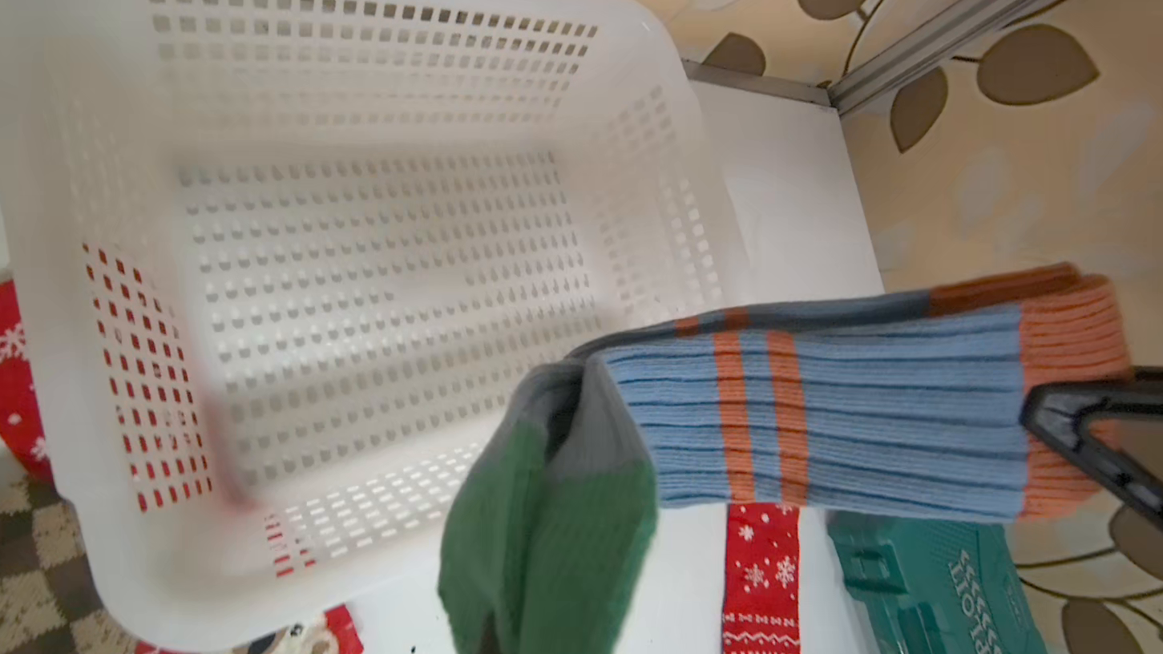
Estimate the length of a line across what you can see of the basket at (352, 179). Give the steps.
Real span ≈ 36.3 cm
Opposite edges: (20, 309), (719, 175)
Span in pixels = √((719 - 20)² + (309 - 175)²) = 712 px
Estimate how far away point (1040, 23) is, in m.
0.523
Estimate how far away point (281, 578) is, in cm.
20.5
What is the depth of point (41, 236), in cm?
18.7
